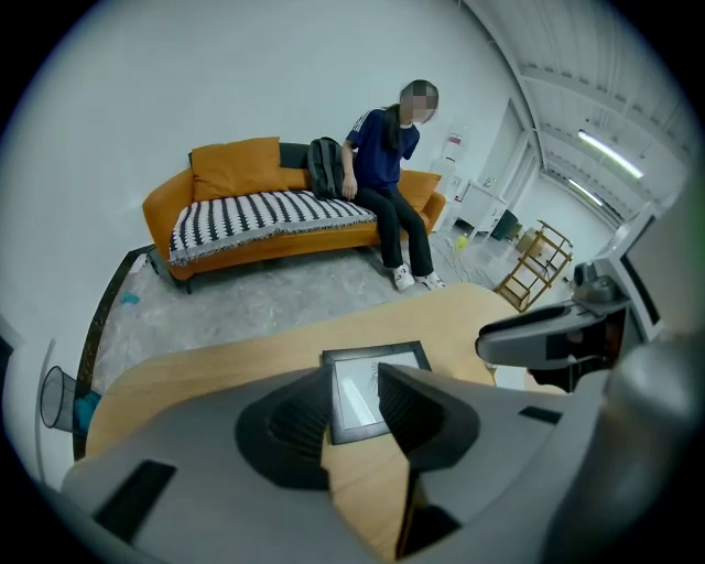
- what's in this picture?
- A gripper is over a wooden table with a dark-framed item on it, and beyond it someone in a blue top sits on an orange sofa in a white-walled room.
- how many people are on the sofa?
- There is one person on the sofa.
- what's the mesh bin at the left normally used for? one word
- Trash
- Tell me how much more distant the seated person at (x=386, y=187) is than the spot at pixel (x=246, y=191).
- 20.5 cm.
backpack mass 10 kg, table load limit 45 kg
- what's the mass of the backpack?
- The backpack's mass is 10 kg.
- How far back from the lens is the spot at pixel (x=486, y=195)?
- 188.6 cm.
